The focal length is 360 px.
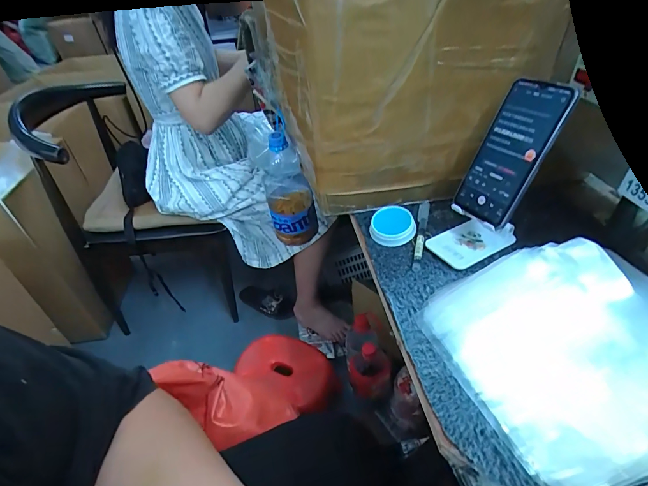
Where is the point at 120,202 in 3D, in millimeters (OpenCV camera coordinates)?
(-604, -120, 1070)

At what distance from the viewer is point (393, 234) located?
0.48 m

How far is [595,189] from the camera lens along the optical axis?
44.5 cm

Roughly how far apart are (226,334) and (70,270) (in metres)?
0.51

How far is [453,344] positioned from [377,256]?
0.15 meters

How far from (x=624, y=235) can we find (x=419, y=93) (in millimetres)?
299

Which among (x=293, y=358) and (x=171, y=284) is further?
(x=171, y=284)

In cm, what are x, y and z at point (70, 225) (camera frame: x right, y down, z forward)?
(-69.5, -4.8, 98.9)

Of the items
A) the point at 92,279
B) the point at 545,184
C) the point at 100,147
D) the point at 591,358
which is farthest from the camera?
the point at 100,147

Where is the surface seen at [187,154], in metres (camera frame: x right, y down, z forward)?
(-0.376, -0.245, 0.992)

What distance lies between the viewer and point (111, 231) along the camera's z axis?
1021mm

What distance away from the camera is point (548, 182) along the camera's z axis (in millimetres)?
474

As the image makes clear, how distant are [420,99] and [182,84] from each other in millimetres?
598

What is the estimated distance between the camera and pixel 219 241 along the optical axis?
103.8 centimetres

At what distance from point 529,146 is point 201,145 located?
0.81 meters

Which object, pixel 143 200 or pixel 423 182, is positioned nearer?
pixel 423 182

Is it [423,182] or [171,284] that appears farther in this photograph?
[171,284]

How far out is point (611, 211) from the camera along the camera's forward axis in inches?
17.30

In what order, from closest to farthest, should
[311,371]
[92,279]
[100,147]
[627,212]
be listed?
1. [627,212]
2. [311,371]
3. [92,279]
4. [100,147]

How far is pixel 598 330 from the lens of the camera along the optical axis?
342mm

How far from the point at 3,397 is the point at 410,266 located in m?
0.39

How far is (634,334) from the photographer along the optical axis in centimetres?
33.1

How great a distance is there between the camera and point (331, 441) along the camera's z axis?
1.759 feet
